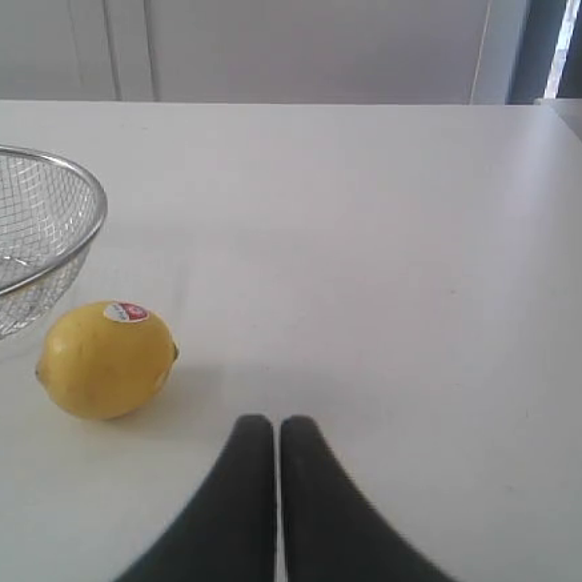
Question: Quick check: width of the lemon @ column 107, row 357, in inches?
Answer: 2.5

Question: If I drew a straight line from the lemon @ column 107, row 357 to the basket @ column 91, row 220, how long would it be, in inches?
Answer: 4.2

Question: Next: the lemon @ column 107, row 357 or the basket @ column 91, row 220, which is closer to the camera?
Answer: lemon

